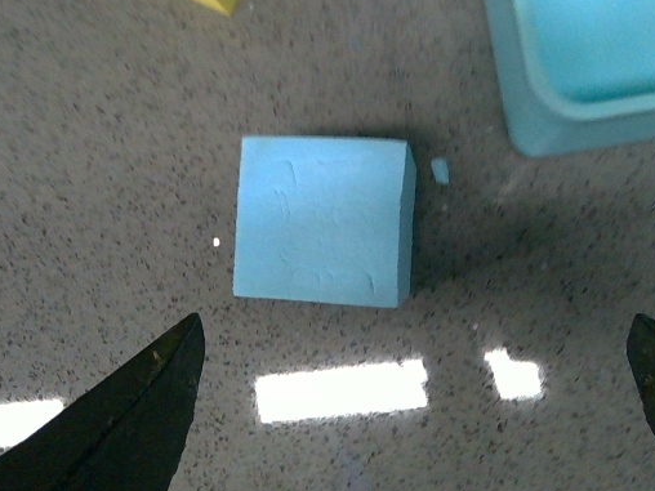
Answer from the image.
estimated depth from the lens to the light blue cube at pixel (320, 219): 18 cm
